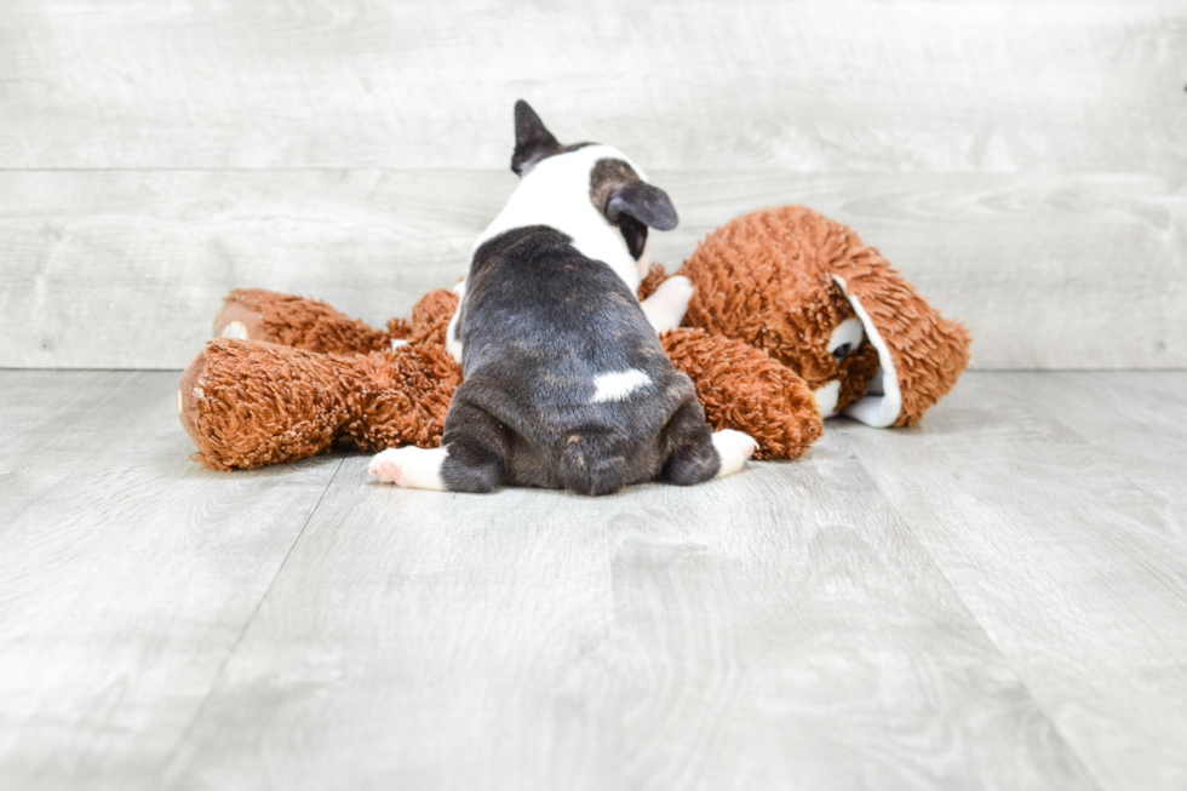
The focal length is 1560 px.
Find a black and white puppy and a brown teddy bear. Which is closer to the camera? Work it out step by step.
Black and white puppy: at (568, 342), depth ≈ 83.6 cm
Brown teddy bear: at (735, 351), depth ≈ 92.2 cm
Comparison: 83.6 < 92.2
Answer: black and white puppy
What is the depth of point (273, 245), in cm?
109.2
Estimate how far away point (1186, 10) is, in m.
1.11
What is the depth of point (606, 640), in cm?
69.5
